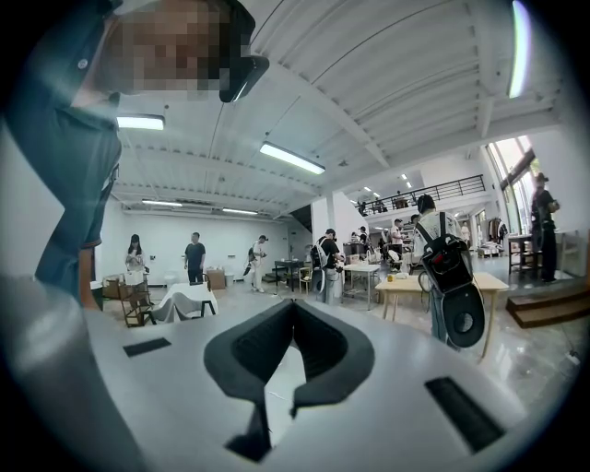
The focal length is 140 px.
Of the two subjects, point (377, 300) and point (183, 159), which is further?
point (377, 300)

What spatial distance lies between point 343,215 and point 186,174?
13.148ft

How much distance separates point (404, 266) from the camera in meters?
2.490

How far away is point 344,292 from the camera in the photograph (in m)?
2.841

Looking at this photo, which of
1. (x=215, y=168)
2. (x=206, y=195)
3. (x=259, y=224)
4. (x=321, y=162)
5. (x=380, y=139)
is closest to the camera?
(x=380, y=139)

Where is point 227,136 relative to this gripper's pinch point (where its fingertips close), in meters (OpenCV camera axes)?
(-1.024, -1.472, 1.584)

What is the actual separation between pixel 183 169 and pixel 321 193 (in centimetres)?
325.1

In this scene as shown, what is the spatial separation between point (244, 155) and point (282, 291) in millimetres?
3555

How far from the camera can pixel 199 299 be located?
1.702 meters

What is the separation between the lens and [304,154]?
2307 millimetres

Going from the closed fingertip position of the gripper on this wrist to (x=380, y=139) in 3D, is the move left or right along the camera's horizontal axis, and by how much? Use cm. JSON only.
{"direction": "right", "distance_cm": 135.1}

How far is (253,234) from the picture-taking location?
5.268m

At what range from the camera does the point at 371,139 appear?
1.850 meters

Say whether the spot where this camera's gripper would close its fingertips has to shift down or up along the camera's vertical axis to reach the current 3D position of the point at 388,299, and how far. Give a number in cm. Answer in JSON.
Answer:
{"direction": "down", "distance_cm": 67.8}

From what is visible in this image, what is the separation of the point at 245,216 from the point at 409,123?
5.185 meters

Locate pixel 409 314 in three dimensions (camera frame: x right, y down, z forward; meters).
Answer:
(1.920, 1.396, 1.801)

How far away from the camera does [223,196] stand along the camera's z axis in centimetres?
379.7

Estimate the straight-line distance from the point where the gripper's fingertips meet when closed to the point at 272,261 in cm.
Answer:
543.2

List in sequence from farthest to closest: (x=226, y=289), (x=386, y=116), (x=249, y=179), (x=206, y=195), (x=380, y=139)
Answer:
(x=226, y=289) > (x=206, y=195) > (x=249, y=179) > (x=380, y=139) > (x=386, y=116)

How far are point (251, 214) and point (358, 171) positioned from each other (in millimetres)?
3888

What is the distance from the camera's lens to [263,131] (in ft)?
5.559

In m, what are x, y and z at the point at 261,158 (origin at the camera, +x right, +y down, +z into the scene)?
(-0.656, -1.371, 2.327)

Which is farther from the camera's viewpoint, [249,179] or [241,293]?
[241,293]

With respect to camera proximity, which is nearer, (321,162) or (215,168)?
(215,168)

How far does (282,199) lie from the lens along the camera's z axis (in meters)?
4.564

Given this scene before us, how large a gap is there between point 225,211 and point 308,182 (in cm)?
314.6

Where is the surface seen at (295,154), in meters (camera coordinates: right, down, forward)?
(-0.027, -1.136, 1.856)
